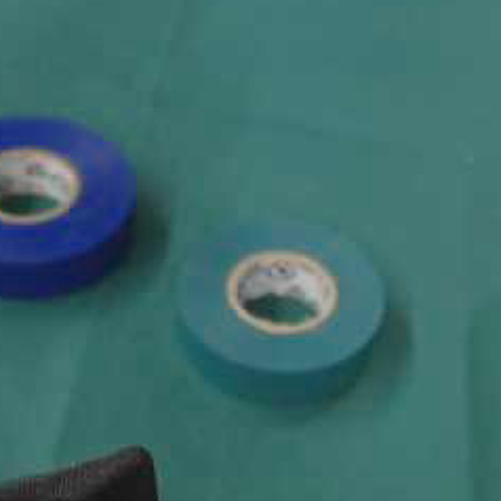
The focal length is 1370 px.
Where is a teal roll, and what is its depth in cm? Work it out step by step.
Location: (283, 304)
Edges: (179, 313), (384, 313)
Apparent size = 384 − 179 = 205 px
Real size ≈ 6.8 cm
Distance = focal length × real size ÷ apparent size = 1370 × 6.8 ÷ 205 = 45.4 cm
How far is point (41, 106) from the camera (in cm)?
52.7
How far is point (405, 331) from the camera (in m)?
0.484
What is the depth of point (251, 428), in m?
0.447
